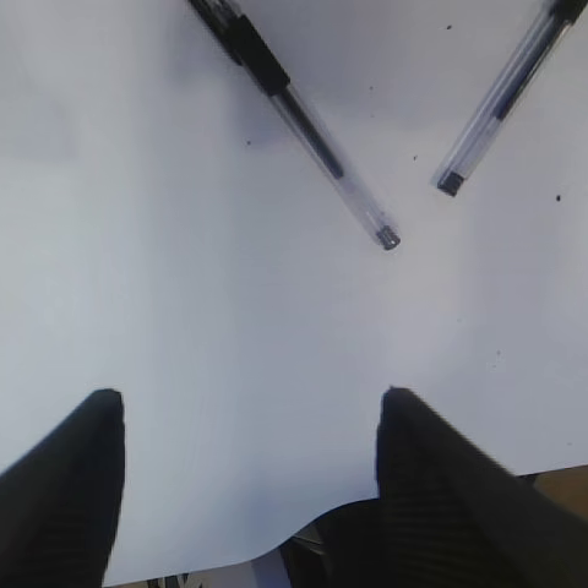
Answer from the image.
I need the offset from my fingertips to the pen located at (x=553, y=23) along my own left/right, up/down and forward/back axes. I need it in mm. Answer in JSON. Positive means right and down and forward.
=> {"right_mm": 125, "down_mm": -79, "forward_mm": 171}
